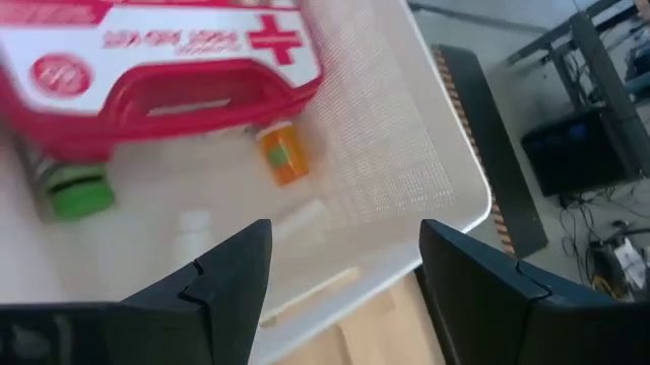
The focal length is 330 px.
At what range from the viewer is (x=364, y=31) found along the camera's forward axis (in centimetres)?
29.7

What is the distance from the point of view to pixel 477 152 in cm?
207.9

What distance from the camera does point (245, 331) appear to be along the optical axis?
80 millimetres

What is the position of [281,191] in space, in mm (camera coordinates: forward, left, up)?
(401, 50, -11)

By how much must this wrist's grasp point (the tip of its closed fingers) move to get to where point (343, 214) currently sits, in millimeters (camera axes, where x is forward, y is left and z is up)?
(282, -14, -19)

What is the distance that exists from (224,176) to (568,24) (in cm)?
292.9

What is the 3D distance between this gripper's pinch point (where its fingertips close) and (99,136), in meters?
0.21

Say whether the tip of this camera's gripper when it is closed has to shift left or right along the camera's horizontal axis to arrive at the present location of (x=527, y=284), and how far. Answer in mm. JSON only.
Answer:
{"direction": "right", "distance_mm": 29}

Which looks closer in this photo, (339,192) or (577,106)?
(339,192)

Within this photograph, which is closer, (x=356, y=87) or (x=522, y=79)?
(x=356, y=87)

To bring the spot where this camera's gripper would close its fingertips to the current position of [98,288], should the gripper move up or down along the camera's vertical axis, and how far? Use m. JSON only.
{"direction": "down", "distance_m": 0.079}

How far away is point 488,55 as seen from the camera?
248.9 centimetres

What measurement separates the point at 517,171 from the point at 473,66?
806 mm

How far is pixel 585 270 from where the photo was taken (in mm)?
2299

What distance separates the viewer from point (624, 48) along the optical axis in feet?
8.04

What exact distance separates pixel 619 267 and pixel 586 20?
170.7 centimetres

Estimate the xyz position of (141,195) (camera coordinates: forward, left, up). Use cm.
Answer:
(33.2, 18.3, -1.3)

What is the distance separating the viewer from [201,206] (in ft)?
1.16

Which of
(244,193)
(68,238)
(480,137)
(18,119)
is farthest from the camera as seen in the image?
(480,137)

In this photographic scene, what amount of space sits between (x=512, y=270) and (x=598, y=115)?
261.7 cm

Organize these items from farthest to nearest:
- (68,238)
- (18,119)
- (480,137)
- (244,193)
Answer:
(480,137)
(244,193)
(68,238)
(18,119)

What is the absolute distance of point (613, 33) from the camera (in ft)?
7.68

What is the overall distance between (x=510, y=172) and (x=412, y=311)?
2.08 metres

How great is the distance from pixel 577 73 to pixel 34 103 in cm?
319.9

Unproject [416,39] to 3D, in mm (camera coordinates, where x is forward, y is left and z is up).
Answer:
(266, -76, 116)

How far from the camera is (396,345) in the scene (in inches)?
16.68
